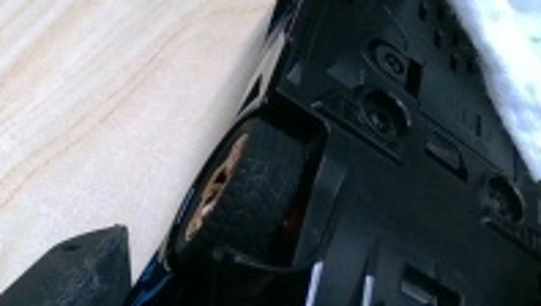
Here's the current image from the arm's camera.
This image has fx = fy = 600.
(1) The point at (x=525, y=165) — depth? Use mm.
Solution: 99 millimeters
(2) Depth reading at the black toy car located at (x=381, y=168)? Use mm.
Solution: 82 millimeters
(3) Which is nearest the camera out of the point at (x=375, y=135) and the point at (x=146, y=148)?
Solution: the point at (x=375, y=135)
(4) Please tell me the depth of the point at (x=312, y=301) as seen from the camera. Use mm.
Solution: 67 millimeters
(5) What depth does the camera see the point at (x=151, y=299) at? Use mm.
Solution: 78 millimeters
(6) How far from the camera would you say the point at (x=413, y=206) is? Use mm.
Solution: 81 millimeters
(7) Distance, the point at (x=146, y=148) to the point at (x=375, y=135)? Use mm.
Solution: 77 millimeters
